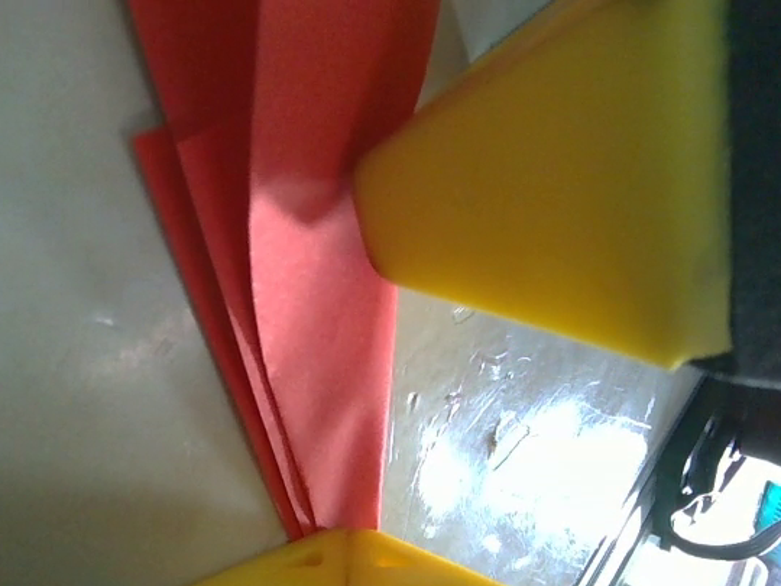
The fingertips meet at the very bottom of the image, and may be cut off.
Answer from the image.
Going by the picture from the wrist, should the gripper shift up or shift down to point at the red paper near (278, 90)? up
What distance separates the red paper near (278, 90) from the camera in cm? Roughly is fine. approx. 6 cm
